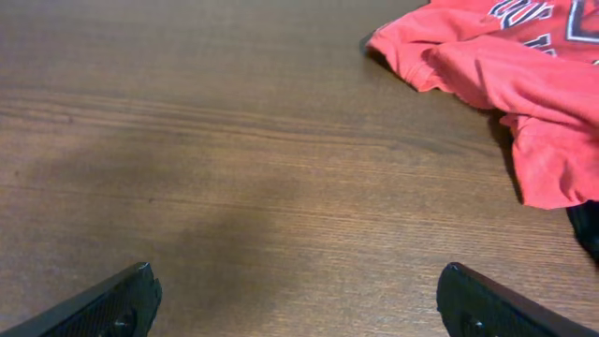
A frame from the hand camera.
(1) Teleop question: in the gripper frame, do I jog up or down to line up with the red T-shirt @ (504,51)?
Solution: up
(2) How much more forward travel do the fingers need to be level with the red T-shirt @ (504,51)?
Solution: about 26.4 centimeters
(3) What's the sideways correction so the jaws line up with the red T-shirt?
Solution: right by 21.4 centimeters
